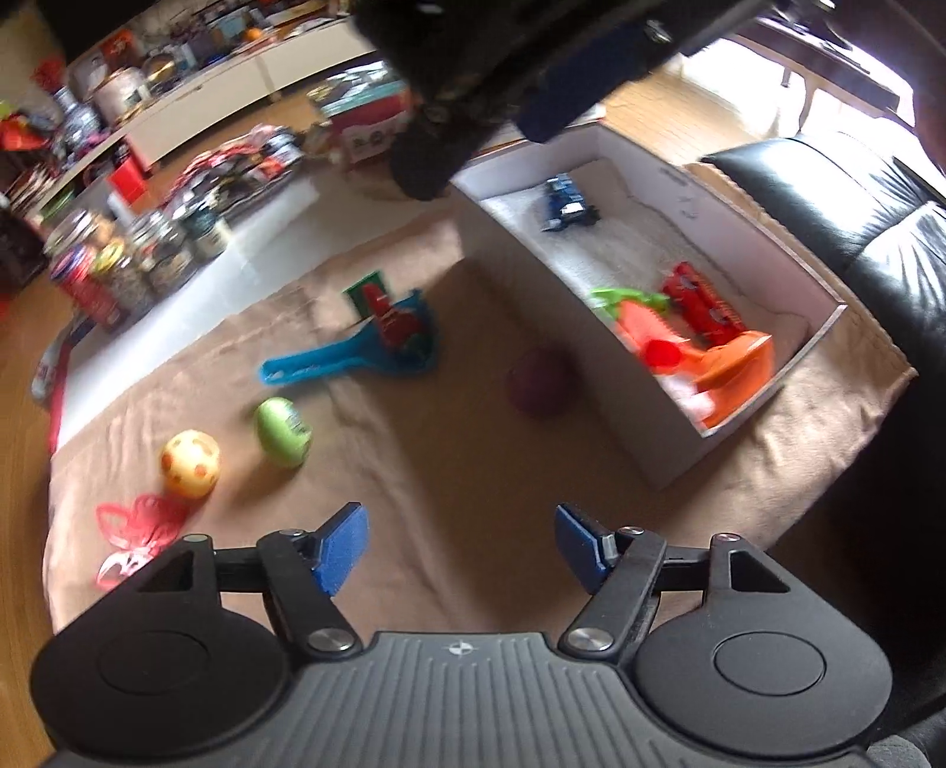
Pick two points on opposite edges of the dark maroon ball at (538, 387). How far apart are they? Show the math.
Actual size ~ 6.3 cm
Endpoints: (515, 408), (574, 358)
Apparent size = sqrt((574 - 515)**2 + (408 - 358)**2) = 77 px
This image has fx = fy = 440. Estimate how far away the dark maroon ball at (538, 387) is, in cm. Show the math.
Distance = focal length * actual size / apparent size = 440 * 6.3 / 77 = 36.0 cm
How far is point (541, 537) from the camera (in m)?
0.32
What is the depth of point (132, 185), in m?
1.39
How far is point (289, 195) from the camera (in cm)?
60.7
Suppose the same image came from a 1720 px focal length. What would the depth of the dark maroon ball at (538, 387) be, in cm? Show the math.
Distance = focal length * actual size / apparent size = 1720 * 6.3 / 77 = 140.7 cm
